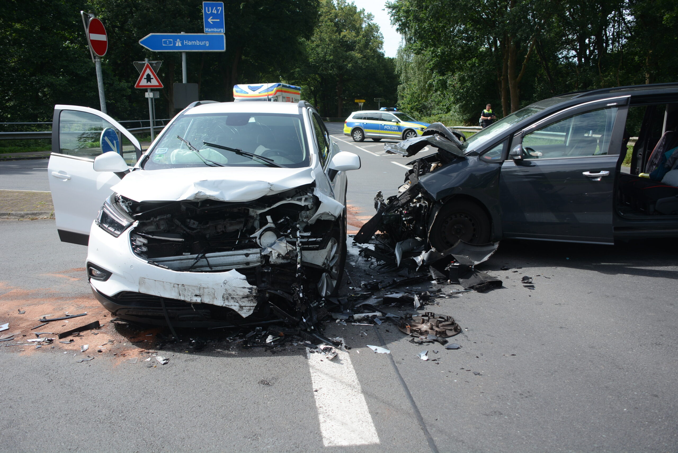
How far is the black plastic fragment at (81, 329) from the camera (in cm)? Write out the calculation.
Opposite edges: (58, 337), (99, 323)
Actual size: about 36.1 cm
Size in the image = sqrt((99 - 58)^2 + (337 - 323)^2) = 43 px
Focal length: about 480 px
Depth = focal length * actual size / size in the image = 480 * 36.1 / 43 = 403.0 cm
